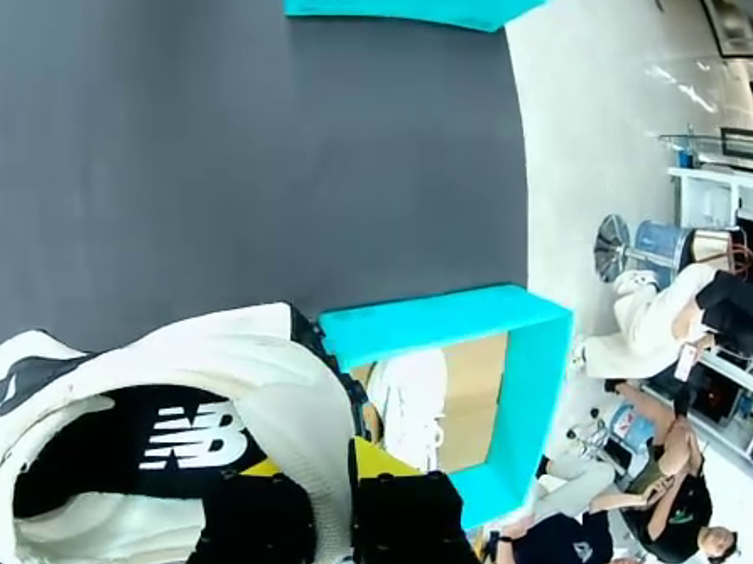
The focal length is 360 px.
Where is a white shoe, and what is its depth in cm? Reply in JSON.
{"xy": [407, 384], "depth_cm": 42.8}
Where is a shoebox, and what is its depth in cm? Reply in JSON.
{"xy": [483, 438], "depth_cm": 58.5}
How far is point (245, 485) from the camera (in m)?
0.082
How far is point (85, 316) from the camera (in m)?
0.390
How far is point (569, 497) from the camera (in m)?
1.231
